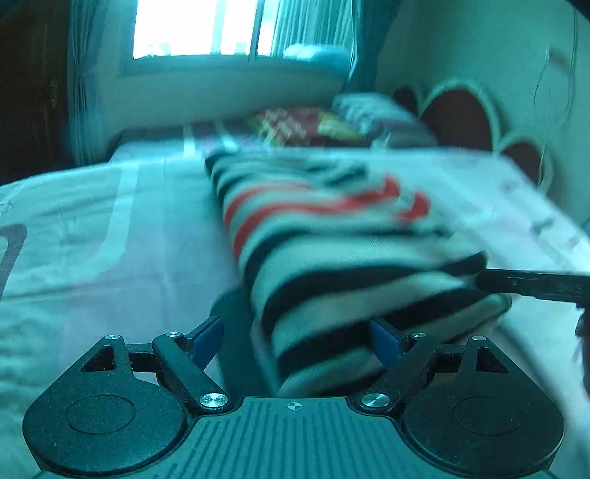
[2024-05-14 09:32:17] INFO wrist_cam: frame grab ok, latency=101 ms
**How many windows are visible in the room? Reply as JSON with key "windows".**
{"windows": 1}

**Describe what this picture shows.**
A gripper's two dark jaws are in front of a striped cloth lying on a pale bedsheet, with a curtained window and pillows in the background.

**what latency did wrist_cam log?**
The wrist_cam logged a latency of 101 ms.

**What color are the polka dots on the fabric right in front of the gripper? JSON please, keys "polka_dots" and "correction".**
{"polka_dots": false, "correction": "The fabric has stripes, not polka dots: mostly dark and white, with some red."}

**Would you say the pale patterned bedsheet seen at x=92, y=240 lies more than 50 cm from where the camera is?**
No.

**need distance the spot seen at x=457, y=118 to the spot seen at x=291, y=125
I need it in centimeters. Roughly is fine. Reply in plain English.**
Straight-line distance, the spot seen at x=457, y=118 to the spot seen at x=291, y=125: 115 cm.

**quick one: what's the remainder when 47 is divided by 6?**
The remainder is 5, since 6 times 7 is 42.

